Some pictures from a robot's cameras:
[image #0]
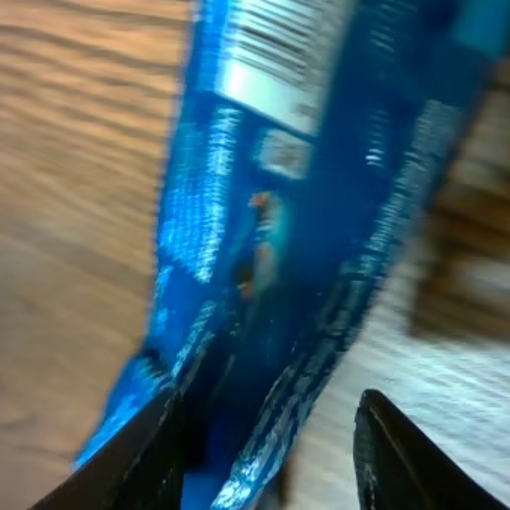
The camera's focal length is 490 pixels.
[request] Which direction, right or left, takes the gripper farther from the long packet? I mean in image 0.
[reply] left
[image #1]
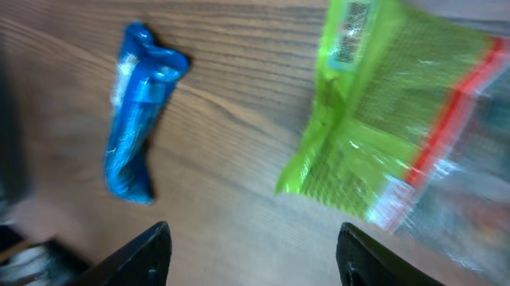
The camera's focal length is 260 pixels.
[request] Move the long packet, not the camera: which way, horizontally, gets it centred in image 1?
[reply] left
